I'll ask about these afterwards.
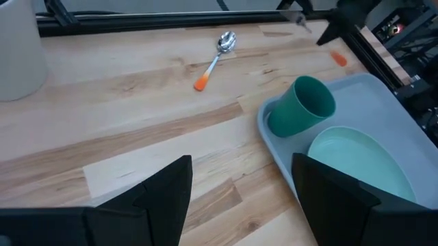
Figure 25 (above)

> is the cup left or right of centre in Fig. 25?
right
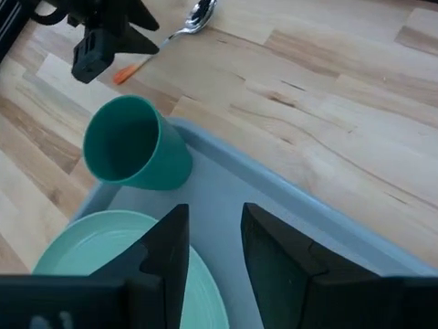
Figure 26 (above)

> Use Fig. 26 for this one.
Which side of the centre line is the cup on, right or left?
left
